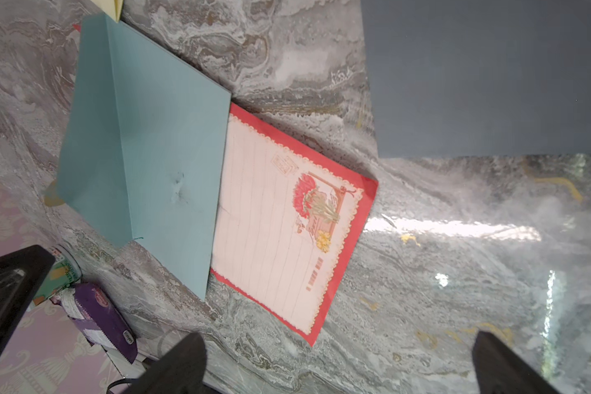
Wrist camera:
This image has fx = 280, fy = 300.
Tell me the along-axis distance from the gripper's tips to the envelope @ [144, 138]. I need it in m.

0.162 m

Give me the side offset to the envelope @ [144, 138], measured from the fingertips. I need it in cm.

left 16.2 cm

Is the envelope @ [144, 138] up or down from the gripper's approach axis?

up

